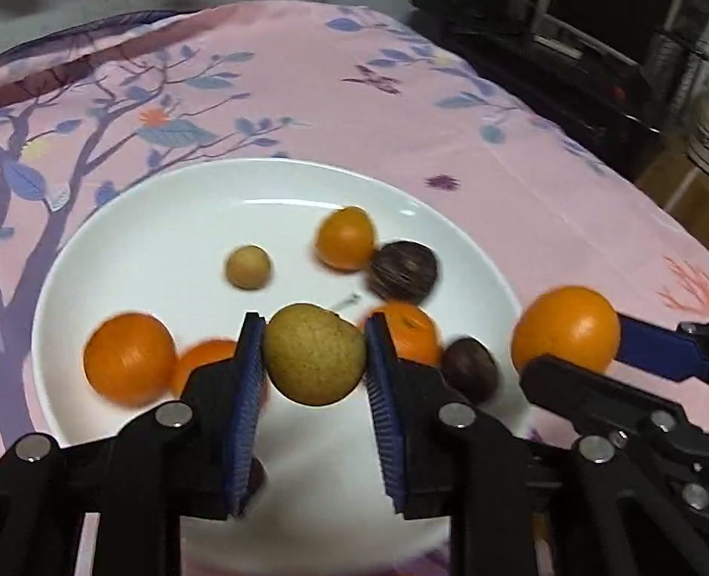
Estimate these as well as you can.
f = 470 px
Question: Work out how far the small brownish-green fruit at (x=312, y=355) is from the camera's viewpoint. Reply in plain English.
Answer: It's 11.1cm away.

Question: quick q: the matt printed cloth at (x=470, y=140) farther from cam than the surface at (x=352, y=258)?
Answer: Yes

Question: Depth estimate for the glossy white glazed plate at (x=139, y=246), please. Reply in plain English.
Answer: Approximately 25.1cm.

